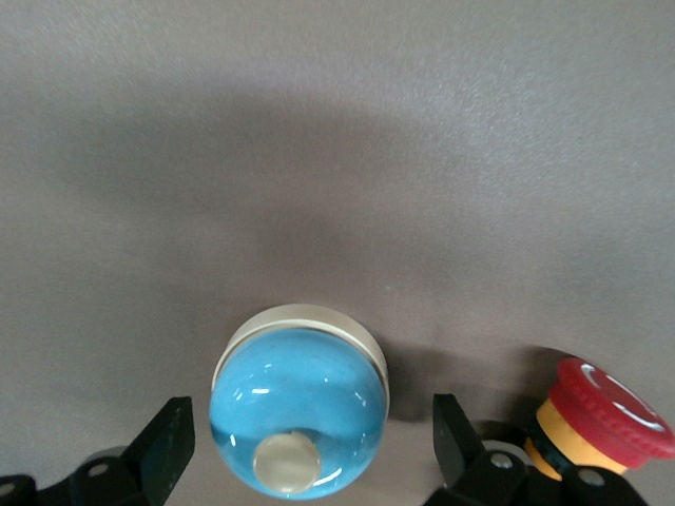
Which would survive longer if the image were gradually cropped from the right: the blue bell at column 299, row 406 or the red button at column 605, row 416?
Answer: the blue bell
If this photo were printed on thin paper and held up to a light, would the red button at column 605, row 416 look to the left or right of the blue bell at column 299, row 406 when seen from the front?
Answer: right
